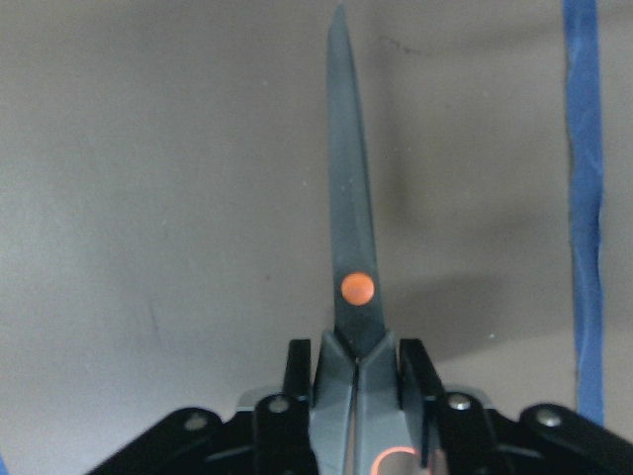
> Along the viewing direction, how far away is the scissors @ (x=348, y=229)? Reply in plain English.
The range from the camera to the scissors @ (x=348, y=229) is 13.9 centimeters.
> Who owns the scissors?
Can't tell from the photo.
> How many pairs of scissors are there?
Just one.
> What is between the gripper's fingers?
The scissors' handles.
